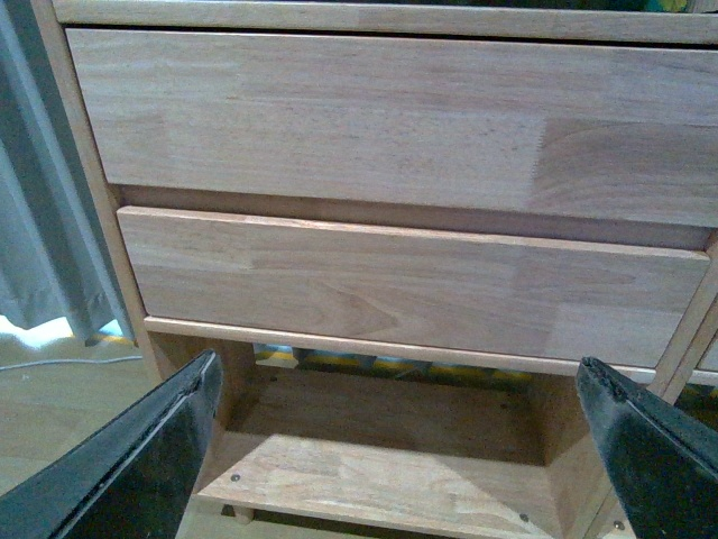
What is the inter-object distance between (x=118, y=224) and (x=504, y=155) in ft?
1.190

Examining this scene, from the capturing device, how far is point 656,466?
7.8cm

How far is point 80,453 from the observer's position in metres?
0.068

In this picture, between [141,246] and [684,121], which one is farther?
[141,246]

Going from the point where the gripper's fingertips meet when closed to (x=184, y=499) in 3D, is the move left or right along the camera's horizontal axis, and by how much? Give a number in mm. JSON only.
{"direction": "left", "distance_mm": 43}

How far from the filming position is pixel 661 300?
1.316 feet

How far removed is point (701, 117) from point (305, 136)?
0.292 m

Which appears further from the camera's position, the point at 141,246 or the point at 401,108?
the point at 141,246

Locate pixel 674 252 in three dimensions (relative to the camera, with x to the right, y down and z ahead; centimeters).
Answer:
(27.2, -2.0, 38.2)

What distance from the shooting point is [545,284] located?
40.6 cm

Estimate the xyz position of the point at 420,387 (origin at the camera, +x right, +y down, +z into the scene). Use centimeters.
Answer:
(12.3, 22.4, 89.5)

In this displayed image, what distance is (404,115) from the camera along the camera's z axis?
34.2 cm

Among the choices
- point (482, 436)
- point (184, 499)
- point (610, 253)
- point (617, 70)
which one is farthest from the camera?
point (482, 436)

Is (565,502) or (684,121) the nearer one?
(684,121)

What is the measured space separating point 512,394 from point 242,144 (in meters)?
0.735

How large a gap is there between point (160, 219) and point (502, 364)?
365 millimetres

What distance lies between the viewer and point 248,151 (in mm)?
375

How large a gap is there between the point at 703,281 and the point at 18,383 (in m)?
1.303

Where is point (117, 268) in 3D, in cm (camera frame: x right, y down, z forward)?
(-25.2, -0.7, 46.6)

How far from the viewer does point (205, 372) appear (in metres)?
0.091

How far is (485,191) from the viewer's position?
0.367m

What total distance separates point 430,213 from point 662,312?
0.767 ft

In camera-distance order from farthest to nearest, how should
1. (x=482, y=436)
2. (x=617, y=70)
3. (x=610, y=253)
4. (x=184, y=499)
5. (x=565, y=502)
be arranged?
1. (x=482, y=436)
2. (x=565, y=502)
3. (x=610, y=253)
4. (x=617, y=70)
5. (x=184, y=499)

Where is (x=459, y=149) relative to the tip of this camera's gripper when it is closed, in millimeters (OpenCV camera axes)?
(70, -120, 250)

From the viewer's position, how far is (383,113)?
344 millimetres

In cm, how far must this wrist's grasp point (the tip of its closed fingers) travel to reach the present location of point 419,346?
36.9

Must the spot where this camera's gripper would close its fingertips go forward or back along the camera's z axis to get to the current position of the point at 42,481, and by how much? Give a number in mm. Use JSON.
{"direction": "back", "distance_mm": 39}
